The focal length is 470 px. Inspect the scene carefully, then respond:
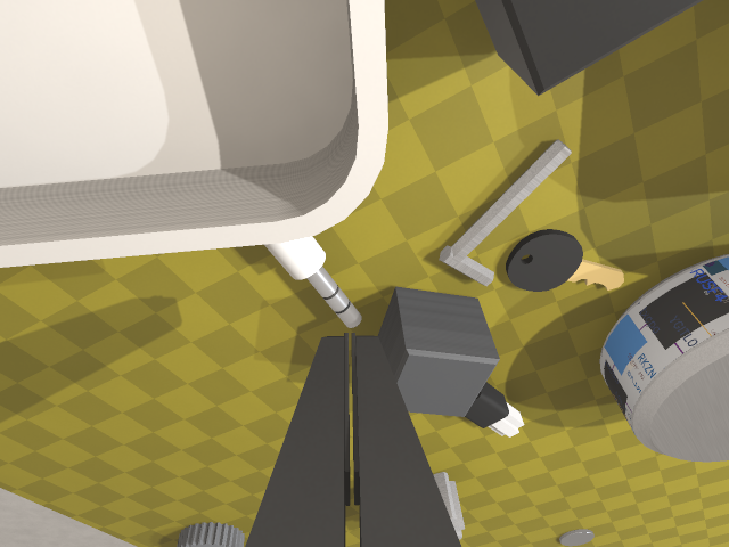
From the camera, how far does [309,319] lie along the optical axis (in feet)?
0.56

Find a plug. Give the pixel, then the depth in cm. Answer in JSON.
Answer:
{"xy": [309, 266], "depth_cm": 14.1}

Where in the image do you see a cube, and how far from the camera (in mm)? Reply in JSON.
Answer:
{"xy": [437, 350], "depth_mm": 144}

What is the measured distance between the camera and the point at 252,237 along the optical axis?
11.0 centimetres

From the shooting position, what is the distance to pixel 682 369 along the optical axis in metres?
0.15

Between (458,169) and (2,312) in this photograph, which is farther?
(2,312)

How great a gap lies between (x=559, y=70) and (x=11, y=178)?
0.453ft

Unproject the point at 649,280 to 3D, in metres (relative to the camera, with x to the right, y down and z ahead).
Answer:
(0.102, 0.003, 0.170)

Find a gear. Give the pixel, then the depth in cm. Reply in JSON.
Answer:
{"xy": [211, 536], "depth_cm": 26.5}

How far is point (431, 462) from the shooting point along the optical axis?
0.792 ft

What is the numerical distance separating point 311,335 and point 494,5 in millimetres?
123

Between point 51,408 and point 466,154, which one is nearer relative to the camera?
point 466,154

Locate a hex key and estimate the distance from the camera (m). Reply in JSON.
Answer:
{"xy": [499, 212], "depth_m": 0.141}

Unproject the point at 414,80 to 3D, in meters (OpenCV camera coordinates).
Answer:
(0.013, -0.049, 0.121)

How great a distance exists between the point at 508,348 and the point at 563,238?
0.06 metres

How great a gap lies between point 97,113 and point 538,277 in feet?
0.46

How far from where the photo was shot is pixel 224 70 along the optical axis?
0.372 feet

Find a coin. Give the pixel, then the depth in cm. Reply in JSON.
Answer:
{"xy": [576, 537], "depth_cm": 30.9}

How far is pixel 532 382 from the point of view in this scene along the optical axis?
20.4 centimetres

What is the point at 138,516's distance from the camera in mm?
260

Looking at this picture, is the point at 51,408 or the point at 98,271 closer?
the point at 98,271

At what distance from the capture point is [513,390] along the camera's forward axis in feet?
0.68
